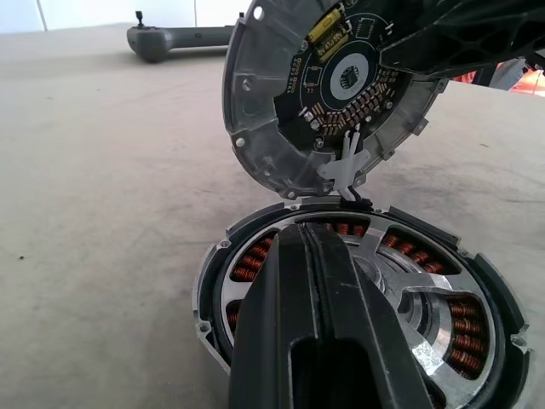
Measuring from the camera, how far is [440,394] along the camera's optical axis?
0.278 feet

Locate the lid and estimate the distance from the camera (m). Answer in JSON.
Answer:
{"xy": [289, 94], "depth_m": 0.110}

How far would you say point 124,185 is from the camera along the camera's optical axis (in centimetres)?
18.3

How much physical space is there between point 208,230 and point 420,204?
12.0 cm

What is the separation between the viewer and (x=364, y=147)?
0.455 ft

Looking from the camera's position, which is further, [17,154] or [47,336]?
[17,154]

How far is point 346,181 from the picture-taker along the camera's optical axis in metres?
0.134

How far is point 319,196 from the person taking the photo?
137 mm

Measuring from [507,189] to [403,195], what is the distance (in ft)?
0.249

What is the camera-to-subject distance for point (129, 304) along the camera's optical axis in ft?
0.390

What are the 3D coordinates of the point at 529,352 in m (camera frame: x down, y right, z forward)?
(0.041, 0.073, 0.093)

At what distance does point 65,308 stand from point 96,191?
0.079 meters

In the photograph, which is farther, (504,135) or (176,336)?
(504,135)

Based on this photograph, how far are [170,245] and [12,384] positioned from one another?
0.069 m

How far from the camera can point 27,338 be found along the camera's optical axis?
4.12 inches

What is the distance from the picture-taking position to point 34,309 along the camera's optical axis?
0.114m

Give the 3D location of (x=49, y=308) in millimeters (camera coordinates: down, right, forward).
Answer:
(36, -79, 115)

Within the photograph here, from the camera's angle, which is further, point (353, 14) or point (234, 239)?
point (234, 239)
